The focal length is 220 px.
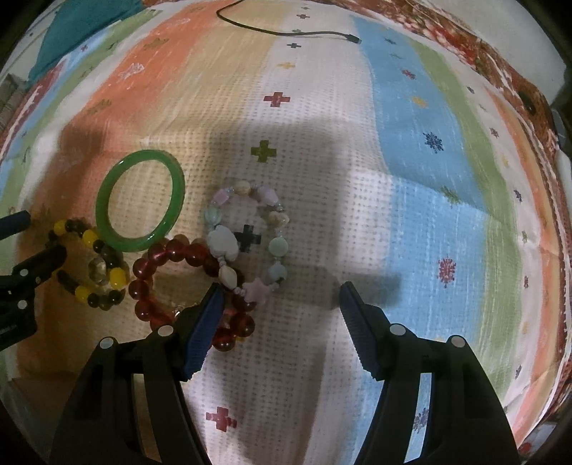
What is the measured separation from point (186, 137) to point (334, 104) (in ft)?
0.38

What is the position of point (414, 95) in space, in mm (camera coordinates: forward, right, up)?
(173, 139, 150)

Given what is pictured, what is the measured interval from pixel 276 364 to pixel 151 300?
81 millimetres

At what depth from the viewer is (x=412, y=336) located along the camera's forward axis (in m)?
0.07

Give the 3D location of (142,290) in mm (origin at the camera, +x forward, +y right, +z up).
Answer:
(106, -84, -33)

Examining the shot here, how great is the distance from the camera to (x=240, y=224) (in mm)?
123

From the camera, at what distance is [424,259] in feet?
0.41

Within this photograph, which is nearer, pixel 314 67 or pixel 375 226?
pixel 375 226

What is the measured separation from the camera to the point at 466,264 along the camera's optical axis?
128mm

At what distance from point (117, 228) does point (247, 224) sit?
92mm

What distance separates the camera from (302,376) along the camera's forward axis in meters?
0.10

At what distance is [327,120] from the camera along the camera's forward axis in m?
0.15

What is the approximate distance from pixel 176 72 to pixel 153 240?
0.565 feet

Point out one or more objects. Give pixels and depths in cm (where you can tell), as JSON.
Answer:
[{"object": "yellow-and-dark bead bracelet", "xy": [89, 264]}, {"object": "green bangle", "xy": [140, 200]}, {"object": "red bead bracelet", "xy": [189, 282]}, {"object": "striped cloth", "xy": [429, 178], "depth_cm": 14.1}, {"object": "black cable", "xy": [286, 34]}, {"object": "pastel stone bracelet", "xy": [247, 235]}]

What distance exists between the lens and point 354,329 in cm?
9.1

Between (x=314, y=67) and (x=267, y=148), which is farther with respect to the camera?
(x=314, y=67)

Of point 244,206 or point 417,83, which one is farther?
point 417,83

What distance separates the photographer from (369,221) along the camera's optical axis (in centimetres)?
12.6
